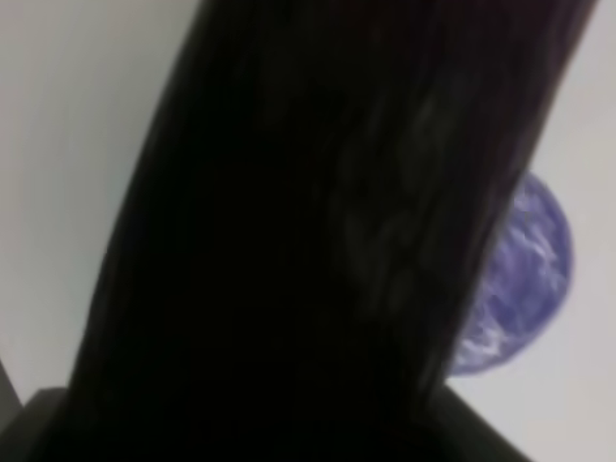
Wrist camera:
What's the camera's distance to the purple lid located at column 523, row 269? Answer in a sentence.
=> In camera coordinates, the purple lid located at column 523, row 269 has a depth of 218 mm.
Compare the depth of the spot at pixel column 89, row 24 and the spot at pixel column 520, row 266; which is closer to the camera? Answer in a sentence.
=> Looking at the spot at pixel column 89, row 24 and the spot at pixel column 520, row 266, what sits nearer the lens is the spot at pixel column 520, row 266.
In terms of distance from the camera, by what margin does the spot at pixel column 99, row 171 exceed the spot at pixel column 477, row 366? Answer in a sentence.
=> Taking the spot at pixel column 477, row 366 as the reference, the spot at pixel column 99, row 171 is farther away by 87 mm.
Along the viewing direction, how far away is the spot at pixel column 38, row 185? Answer in a sentence.
=> The z-distance from the camera to the spot at pixel column 38, row 185 is 310 mm.
